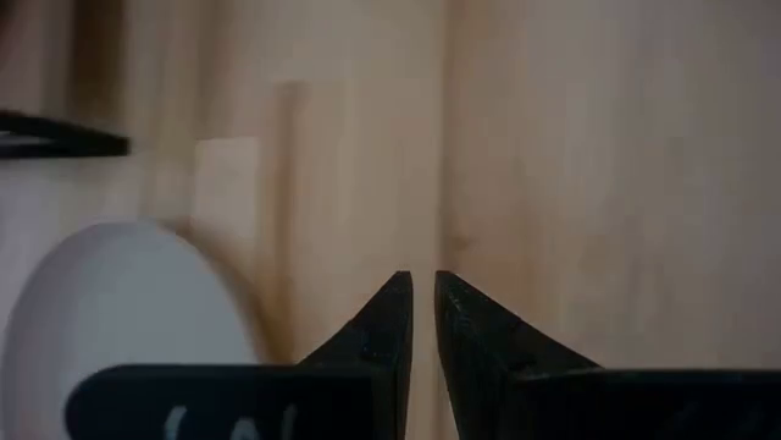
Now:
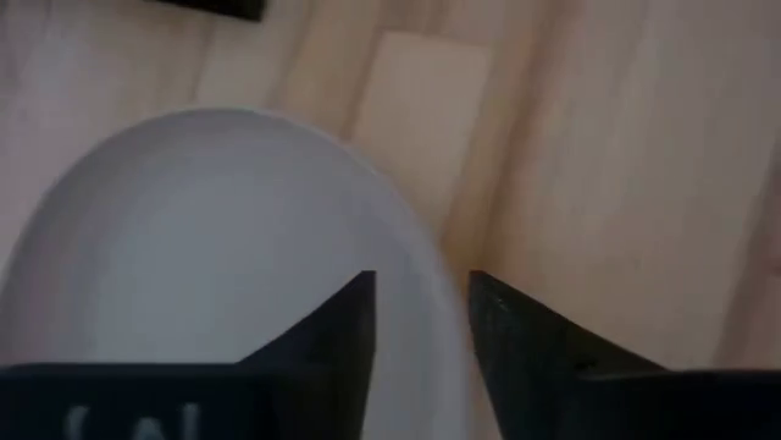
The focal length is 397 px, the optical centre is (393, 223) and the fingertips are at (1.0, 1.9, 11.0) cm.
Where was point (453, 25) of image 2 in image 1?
[235, 125]
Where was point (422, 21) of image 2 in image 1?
[217, 126]
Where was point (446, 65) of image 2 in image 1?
[235, 155]
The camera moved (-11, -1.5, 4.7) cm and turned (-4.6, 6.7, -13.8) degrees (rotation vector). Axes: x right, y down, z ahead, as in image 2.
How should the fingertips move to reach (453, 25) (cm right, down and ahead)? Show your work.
Same point in image 1: (235, 125)
Lens distortion: small
Without the rotation = (235, 125) rotated by (4.6, -6.7, 13.8) degrees = (208, 40)
Shift in x = 208 - 453 = -245 px
Pixels from centre = 208 - 393 = -185 px
Depth = (focal length × move right - pixels from centre × move ahead) / shift = (397 × (-11) - (-185) × 4.7) / (-245) = (-4367 - (-869.5)) / (-245) = -3497.5 / (-245) = 14.3 cm
Right of the camera = (x - centre x) × depth / focal length = (453 - 393) × 14.3 / 397 = 2.2 cm
Down from the camera = (y - centre y) × depth / focal length = (25 - 223) × 14.3 / 397 = -7.1 cm
From the fingertips = (right, down, depth) - fingertips = (2.2, -7.1, 14.3) - (1.0, 1.9, 11.0) = (1.2, -9.0, 3.3) cm
Between the fingers? no
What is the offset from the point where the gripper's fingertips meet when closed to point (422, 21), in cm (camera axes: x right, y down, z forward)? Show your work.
Same point in image 1: (217, 126)
Lens distortion: small
Without the rotation = (217, 126) rotated by (4.6, -6.7, 13.8) degrees = (188, 36)
Shift in x = 188 - 422 = -234 px
Pixels from centre = 188 - 393 = -205 px
Depth = (focal length × move right - pixels from centre × move ahead) / shift = (397 × (-11) - (-205) × 4.7) / (-234) = (-4367 - (-963.5)) / (-234) = -3403.5 / (-234) = 14.5 cm
Right of the camera = (x - centre x) × depth / focal length = (422 - 393) × 14.5 / 397 = 1.1 cm
Down from the camera = (y - centre y) × depth / focal length = (21 - 223) × 14.5 / 397 = -7.4 cm
From the fingertips = (right, down, depth) - fingertips = (1.1, -7.4, 14.5) - (1.0, 1.9, 11.0) = (0.1, -9.3, 3.5) cm
Between the fingers? no
